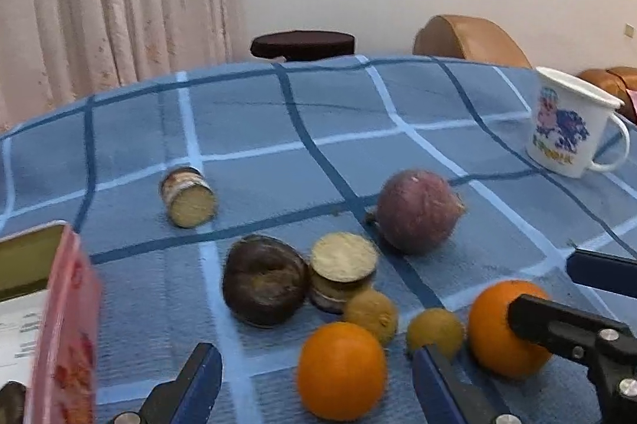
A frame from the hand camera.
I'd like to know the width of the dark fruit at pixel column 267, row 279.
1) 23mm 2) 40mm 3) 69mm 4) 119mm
2
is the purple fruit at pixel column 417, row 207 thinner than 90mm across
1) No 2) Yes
2
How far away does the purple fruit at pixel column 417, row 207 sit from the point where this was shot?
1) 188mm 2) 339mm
1
